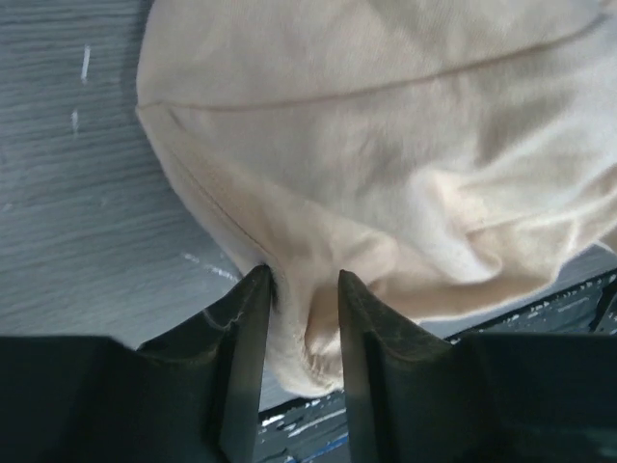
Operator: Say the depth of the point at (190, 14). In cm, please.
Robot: Roughly 10.3 cm
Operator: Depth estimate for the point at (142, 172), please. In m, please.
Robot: Roughly 0.131 m
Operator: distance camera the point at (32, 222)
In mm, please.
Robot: Roughly 125 mm
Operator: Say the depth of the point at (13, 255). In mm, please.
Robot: Roughly 128 mm
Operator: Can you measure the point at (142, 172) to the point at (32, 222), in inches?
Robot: Roughly 1.5 in
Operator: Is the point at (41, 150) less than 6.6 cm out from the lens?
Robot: No
